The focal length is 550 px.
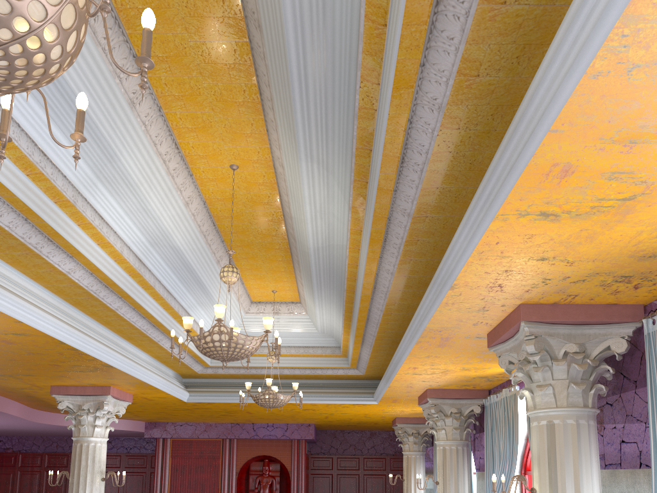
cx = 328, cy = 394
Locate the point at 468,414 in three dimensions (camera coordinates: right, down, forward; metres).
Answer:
(2.44, 0.35, 9.56)

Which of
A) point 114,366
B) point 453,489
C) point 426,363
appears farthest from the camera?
point 453,489

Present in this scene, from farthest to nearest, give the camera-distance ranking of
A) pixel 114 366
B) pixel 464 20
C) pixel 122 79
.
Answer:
pixel 114 366, pixel 122 79, pixel 464 20

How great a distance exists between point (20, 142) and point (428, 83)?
9.86 ft

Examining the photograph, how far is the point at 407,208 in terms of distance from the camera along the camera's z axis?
4.26 metres

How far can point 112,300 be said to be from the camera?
6.68 m

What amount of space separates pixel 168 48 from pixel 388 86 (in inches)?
82.0

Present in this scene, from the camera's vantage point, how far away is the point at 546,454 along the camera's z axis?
4897 millimetres

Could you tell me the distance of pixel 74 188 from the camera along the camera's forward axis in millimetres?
4860

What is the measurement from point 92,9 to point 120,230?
2.41 m

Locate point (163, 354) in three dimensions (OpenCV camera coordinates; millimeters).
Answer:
(-2851, -686, 9520)

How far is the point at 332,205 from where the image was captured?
5.46 meters

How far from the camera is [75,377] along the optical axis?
8.68 m

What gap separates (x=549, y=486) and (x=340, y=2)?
13.0 feet

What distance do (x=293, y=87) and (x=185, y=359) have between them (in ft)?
22.5

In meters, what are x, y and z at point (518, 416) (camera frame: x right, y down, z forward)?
(2.93, 0.35, 8.48)

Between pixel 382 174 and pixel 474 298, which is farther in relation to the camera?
pixel 474 298

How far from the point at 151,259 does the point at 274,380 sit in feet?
18.0

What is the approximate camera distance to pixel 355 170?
426 cm

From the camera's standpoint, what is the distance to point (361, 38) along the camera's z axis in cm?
298

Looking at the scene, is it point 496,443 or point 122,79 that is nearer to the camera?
point 122,79

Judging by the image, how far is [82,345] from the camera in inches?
262

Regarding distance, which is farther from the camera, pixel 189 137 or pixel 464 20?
pixel 189 137
